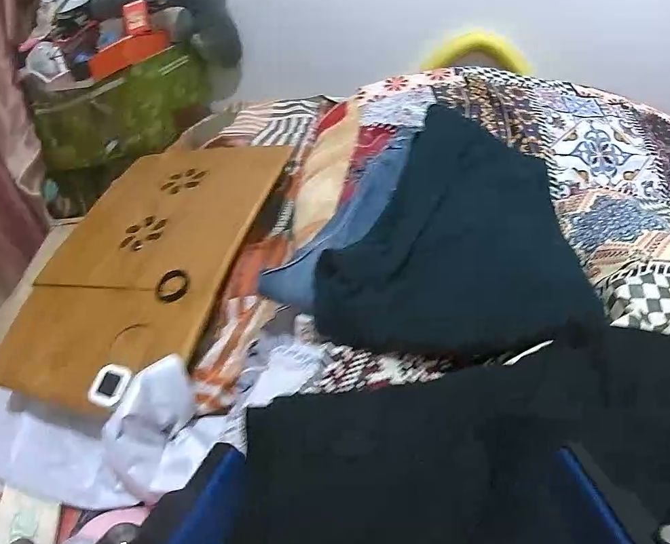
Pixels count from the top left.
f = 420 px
What is the true 3D distance from the spot at (x=447, y=542) to the blue cloth at (x=329, y=238)? 0.299 m
What is the true 3D distance from the spot at (x=288, y=205) to the spot at (x=395, y=51)? 0.928 m
What is the true 3D distance from the spot at (x=565, y=12) to the spot at (x=124, y=430)? 1.551 m
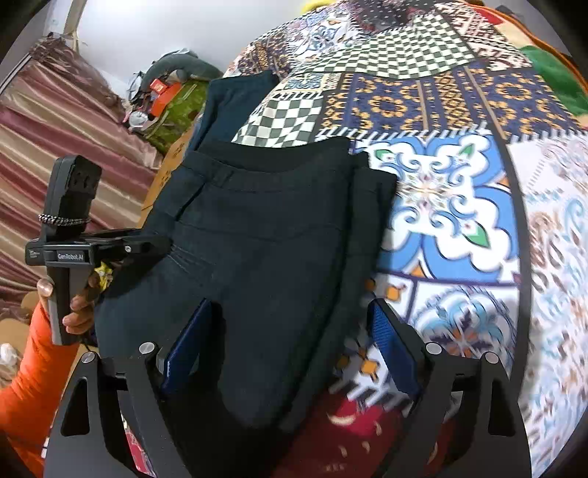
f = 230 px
What is the true 3D distance from the black pants at (x=265, y=227) to the spot at (x=286, y=113)? 0.177 m
What is the true 3D distance from the spot at (x=146, y=114) to the spot at (x=189, y=366)? 1.950 m
What is the true 3D distance from the spot at (x=430, y=186) to the spot at (x=219, y=222)? 0.153 m
